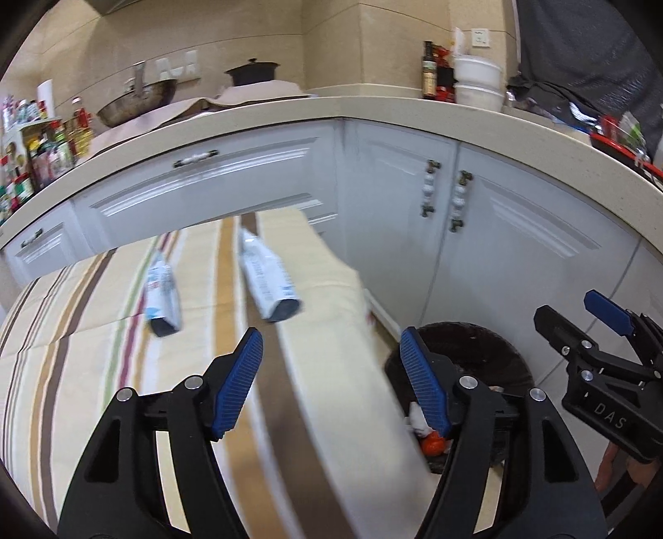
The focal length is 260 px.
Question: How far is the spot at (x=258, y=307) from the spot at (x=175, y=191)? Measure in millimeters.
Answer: They're about 498 mm apart.

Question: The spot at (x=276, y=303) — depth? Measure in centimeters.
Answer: I'd estimate 21.0 cm.

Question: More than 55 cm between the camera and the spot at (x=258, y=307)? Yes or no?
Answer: No

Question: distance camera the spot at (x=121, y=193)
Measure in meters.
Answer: The spot at (x=121, y=193) sits about 0.460 m away.

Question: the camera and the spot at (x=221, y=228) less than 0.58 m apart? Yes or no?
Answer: Yes

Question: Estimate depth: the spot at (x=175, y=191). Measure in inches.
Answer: 21.1 in or so.

